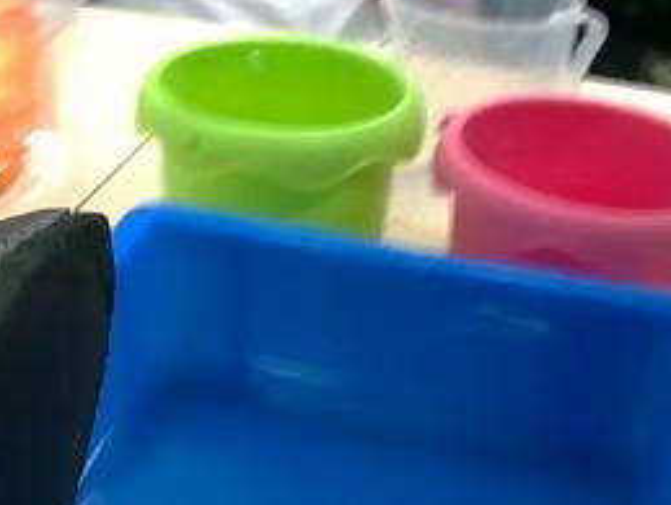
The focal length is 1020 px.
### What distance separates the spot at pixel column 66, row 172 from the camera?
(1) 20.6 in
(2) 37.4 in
(1) 20.6 in

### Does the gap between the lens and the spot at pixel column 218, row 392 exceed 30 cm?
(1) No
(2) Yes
(2) Yes

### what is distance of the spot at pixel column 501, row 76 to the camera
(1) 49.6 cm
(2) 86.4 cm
(1) 49.6 cm

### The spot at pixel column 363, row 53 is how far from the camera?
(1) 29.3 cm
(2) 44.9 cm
(2) 44.9 cm

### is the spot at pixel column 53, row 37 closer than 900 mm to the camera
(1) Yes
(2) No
(1) Yes

